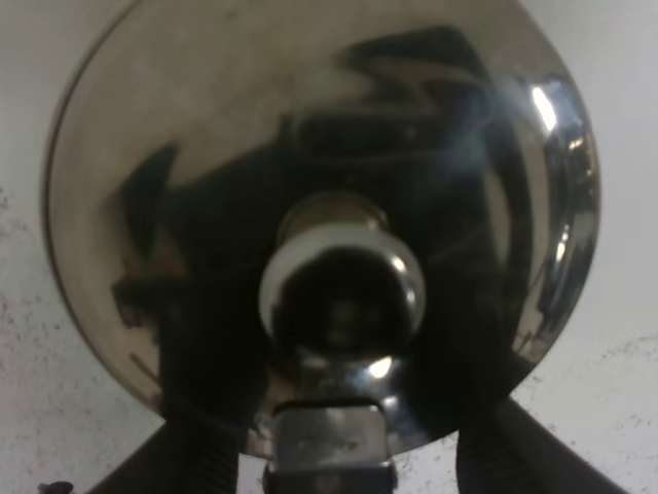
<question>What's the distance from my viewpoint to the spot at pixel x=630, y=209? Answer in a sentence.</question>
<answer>Seen from the camera, the spot at pixel x=630, y=209 lies at a depth of 0.18 meters.</answer>
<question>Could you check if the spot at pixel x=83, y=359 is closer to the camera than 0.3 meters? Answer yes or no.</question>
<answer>yes</answer>
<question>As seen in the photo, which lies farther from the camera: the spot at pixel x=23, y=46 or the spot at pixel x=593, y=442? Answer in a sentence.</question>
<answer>Comparing the spot at pixel x=23, y=46 with the spot at pixel x=593, y=442, the object at greater depth is the spot at pixel x=593, y=442.</answer>
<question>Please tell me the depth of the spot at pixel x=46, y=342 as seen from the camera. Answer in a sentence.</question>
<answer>From the viewpoint of this photo, the spot at pixel x=46, y=342 is 0.18 meters away.</answer>
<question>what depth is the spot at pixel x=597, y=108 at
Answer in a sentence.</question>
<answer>The distance from the camera to the spot at pixel x=597, y=108 is 0.17 meters.</answer>
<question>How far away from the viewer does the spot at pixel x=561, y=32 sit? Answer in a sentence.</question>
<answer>The estimated depth of the spot at pixel x=561, y=32 from the camera is 0.16 meters.</answer>
